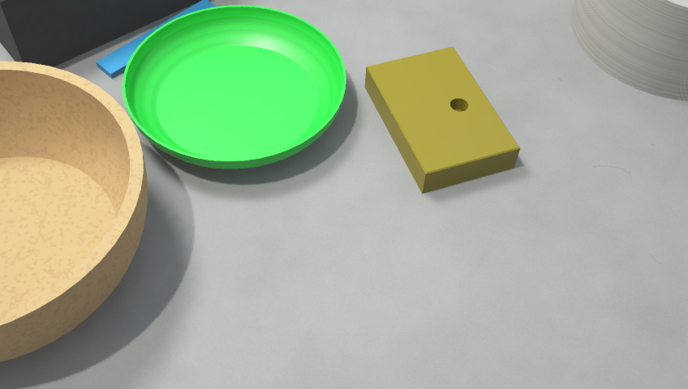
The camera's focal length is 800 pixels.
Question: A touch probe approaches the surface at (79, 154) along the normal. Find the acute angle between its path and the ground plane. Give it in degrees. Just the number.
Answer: 33

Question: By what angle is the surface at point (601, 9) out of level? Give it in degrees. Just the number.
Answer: 90

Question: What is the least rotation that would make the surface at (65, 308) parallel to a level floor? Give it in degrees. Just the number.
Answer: 87

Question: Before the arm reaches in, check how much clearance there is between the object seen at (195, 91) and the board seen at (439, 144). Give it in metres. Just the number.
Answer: 0.011

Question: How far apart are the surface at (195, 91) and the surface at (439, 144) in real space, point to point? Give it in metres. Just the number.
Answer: 0.108

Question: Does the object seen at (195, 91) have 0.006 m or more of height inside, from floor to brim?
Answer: Yes.

